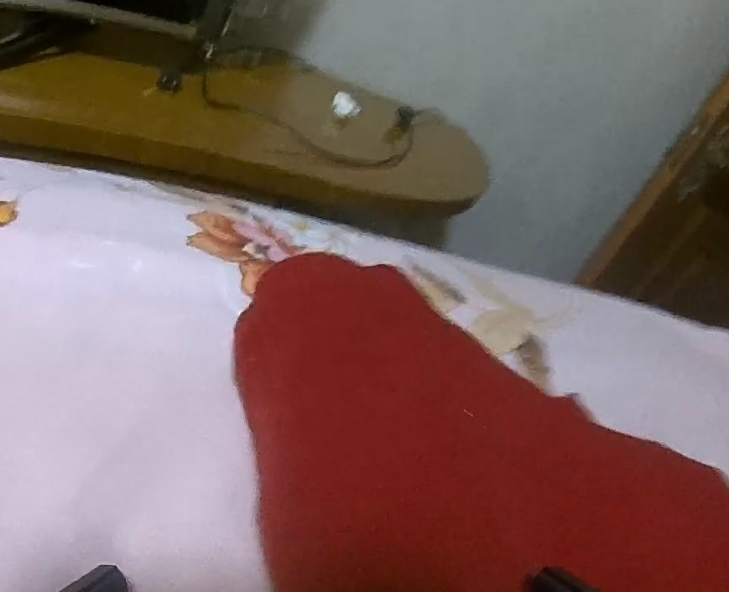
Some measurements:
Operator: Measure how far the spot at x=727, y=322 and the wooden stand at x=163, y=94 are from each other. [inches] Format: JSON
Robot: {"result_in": 56.1}
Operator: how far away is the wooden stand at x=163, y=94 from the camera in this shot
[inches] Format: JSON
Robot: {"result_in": 25.4}
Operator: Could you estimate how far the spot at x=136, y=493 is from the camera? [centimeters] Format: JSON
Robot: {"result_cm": 17.5}
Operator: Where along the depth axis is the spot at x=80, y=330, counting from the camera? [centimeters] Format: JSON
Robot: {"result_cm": 21.8}
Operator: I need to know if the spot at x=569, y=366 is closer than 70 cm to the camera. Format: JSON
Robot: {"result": true}
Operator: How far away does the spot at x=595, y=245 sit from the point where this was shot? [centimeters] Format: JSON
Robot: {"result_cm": 138.3}
